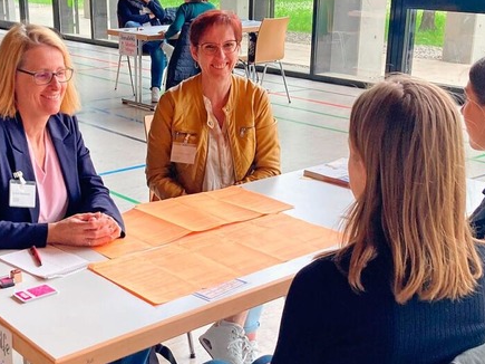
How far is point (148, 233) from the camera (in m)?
1.847
